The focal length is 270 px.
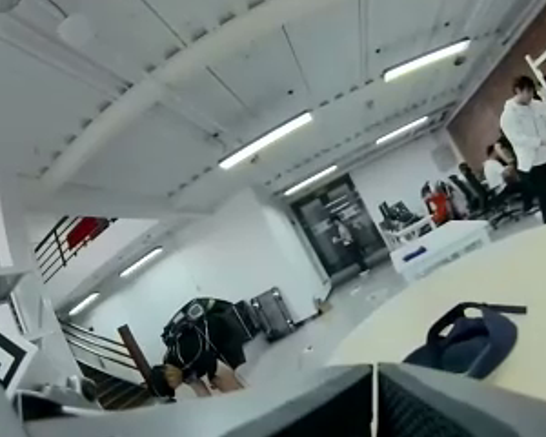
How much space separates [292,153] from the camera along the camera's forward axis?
4.857m

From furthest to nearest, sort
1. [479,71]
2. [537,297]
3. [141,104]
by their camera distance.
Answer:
[479,71], [141,104], [537,297]

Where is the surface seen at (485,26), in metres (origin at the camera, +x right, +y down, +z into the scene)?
(2.712, -2.860, 2.657)

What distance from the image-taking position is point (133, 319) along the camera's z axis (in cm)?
537.4

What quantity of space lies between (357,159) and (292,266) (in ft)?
7.372

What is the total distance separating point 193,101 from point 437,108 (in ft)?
13.659

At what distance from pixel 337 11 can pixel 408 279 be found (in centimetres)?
237.8

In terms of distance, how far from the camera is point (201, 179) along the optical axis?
4372 millimetres

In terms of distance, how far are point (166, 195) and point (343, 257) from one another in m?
3.089

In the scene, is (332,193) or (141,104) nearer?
(141,104)

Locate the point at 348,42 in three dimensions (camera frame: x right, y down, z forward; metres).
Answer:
(0.682, -1.903, 2.629)

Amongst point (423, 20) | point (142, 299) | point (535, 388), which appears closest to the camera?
point (535, 388)

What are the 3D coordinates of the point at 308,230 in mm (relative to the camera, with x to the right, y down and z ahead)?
(634, 217, 5076)

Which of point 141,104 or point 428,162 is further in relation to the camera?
point 428,162

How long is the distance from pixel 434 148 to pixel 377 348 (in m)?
4.815

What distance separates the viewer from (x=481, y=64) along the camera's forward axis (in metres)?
3.552

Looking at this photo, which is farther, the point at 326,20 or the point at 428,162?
the point at 428,162

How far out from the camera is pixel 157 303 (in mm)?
5300

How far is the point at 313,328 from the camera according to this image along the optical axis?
4229mm

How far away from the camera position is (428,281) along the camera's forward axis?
0.929m

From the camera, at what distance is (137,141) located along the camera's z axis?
9.429ft

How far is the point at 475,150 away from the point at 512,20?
2.371 meters

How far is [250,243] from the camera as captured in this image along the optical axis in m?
5.042
